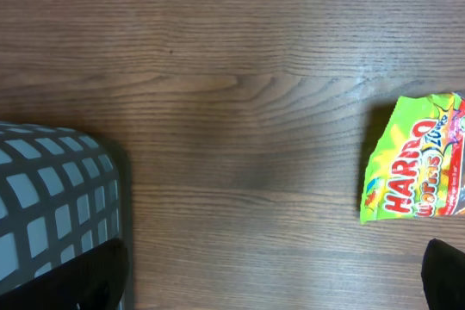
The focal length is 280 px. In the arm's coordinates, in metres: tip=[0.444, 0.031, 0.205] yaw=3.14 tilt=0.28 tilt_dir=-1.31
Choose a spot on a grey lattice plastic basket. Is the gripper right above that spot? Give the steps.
Grey lattice plastic basket: pixel (58, 193)
Spot straight below the gripper: (285, 151)
Offset right in the image ≈ -0.157 m
Offset up in the image ≈ -0.013 m
Image right, in the arm's axes = (cos(yaw), sin(yaw)) = (cos(3.14), sin(3.14)) = (-1.000, 0.002)
Image up, in the arm's axes = (-sin(yaw), cos(yaw)) = (-0.002, -1.000)
Move = offset right × image right + offset up × image up = -0.157 × (-1.000, 0.002) + (-0.013) × (-0.002, -1.000) = (0.157, 0.013) m
Goal = tip + move = (0.444, 0.031) + (0.157, 0.013) = (0.601, 0.044) m
Length of the move = √(0.157² + 0.013²) = 0.158 m
Lined up (within 0.02 m)? 0.158 ≥ 0.02, so no
